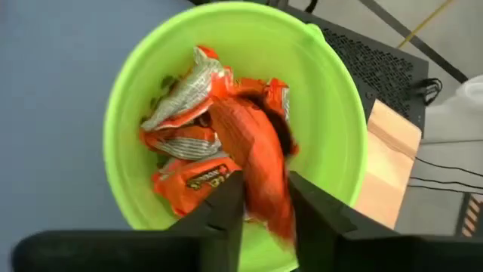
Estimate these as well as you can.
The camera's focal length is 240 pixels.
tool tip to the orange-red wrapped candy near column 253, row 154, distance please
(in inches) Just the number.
0.9
